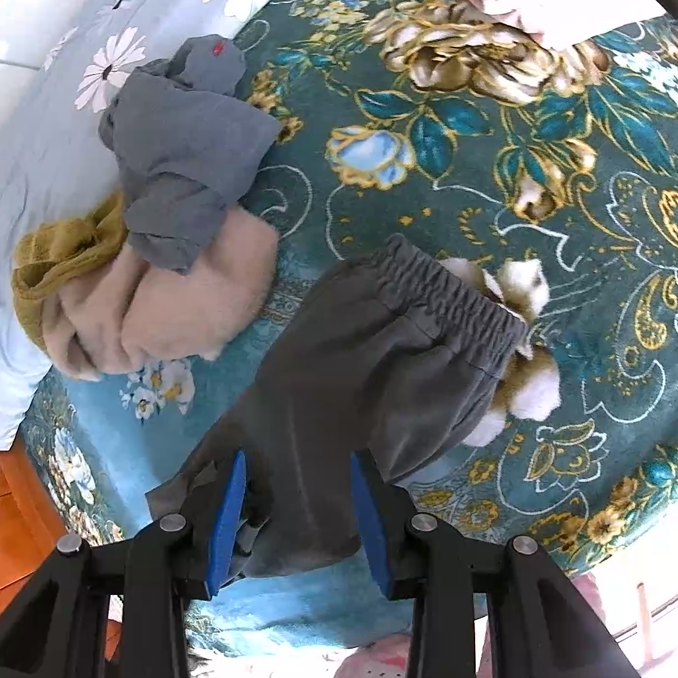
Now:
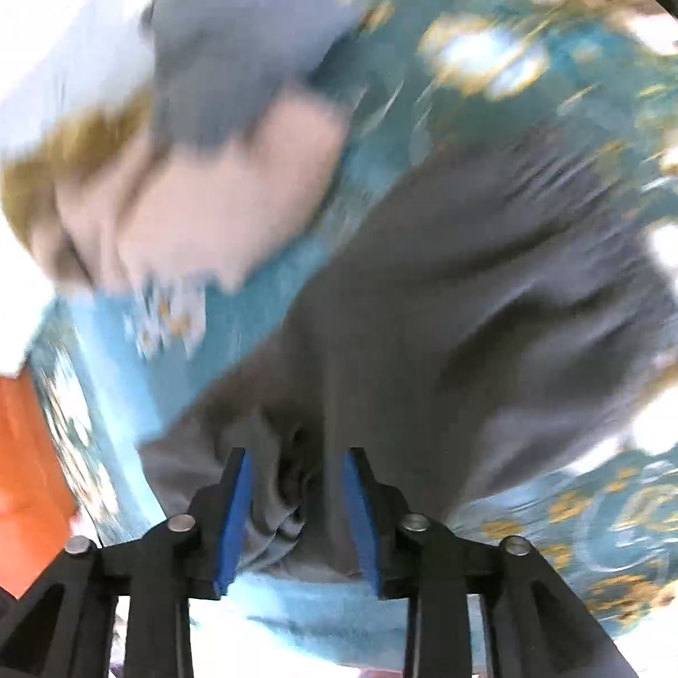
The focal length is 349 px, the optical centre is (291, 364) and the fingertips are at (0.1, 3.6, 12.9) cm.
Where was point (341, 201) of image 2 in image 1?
[283, 285]
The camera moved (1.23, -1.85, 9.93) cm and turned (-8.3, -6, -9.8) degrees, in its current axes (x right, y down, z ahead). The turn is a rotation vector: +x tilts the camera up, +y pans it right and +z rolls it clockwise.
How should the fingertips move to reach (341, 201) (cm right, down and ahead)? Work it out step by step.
Same point in image 1: (283, 285)
Lens distortion: too large to triangulate
Estimated depth ≈ 19.4 cm
Right of the camera ≈ 3.0 cm
Down from the camera ≈ -9.9 cm
From the fingertips = (right, down, depth) − fingertips = (3.0, -9.9, 19.4) − (0.1, 3.6, 12.9) = (2.9, -13.5, 6.5) cm
Between the fingers? no
